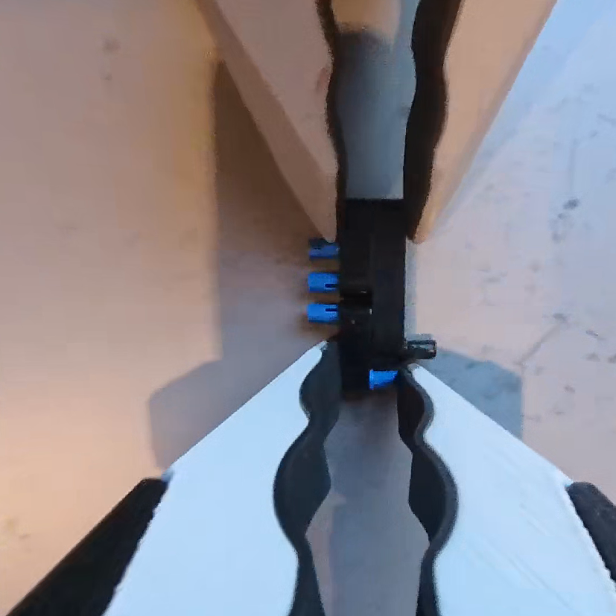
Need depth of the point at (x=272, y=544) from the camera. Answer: 79 mm
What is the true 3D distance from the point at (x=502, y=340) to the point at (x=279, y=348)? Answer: 58 mm
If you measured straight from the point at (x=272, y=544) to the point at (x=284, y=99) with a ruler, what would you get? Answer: 79 mm
